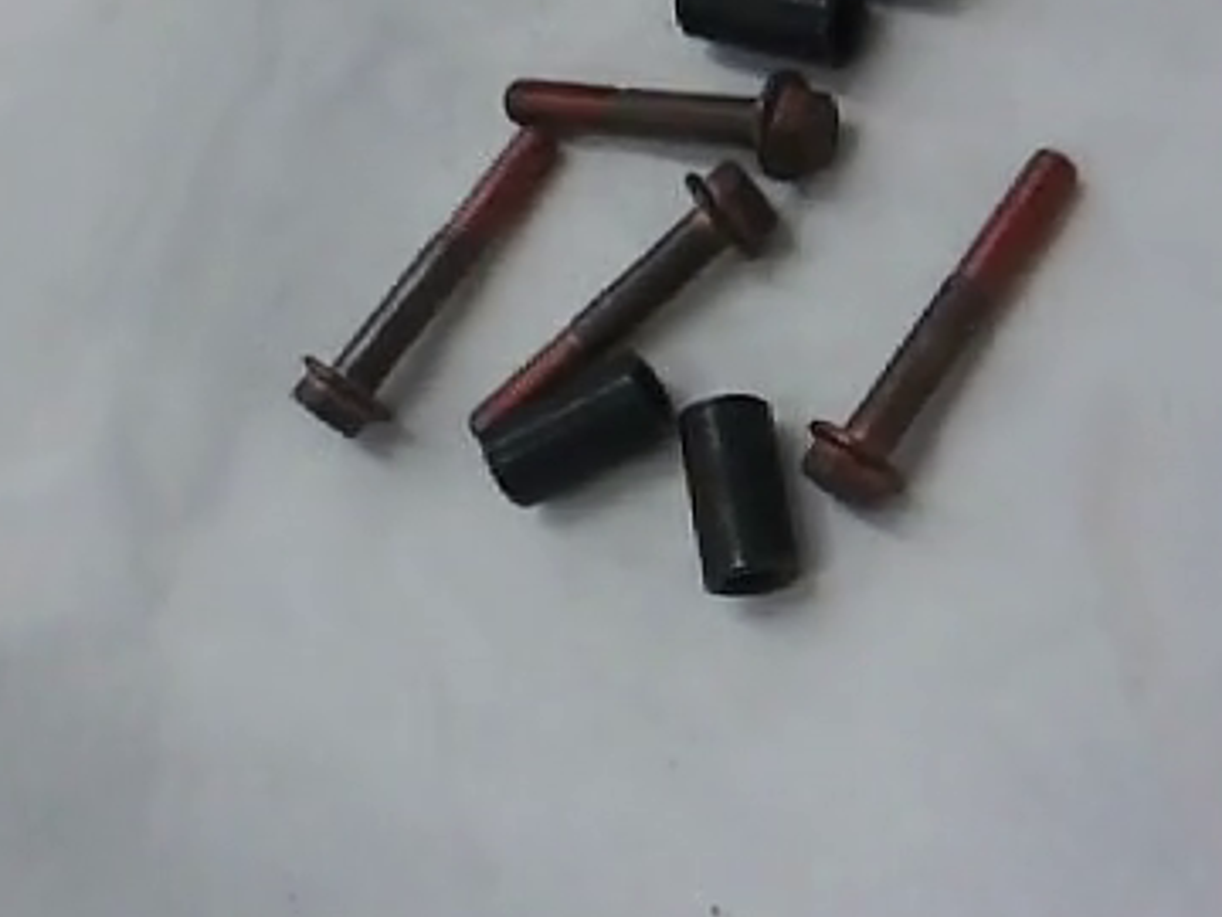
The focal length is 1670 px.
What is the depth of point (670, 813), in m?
0.31
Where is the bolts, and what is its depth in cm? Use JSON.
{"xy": [935, 331], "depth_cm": 29.9}
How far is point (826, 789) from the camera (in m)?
0.30
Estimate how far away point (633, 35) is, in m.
0.34
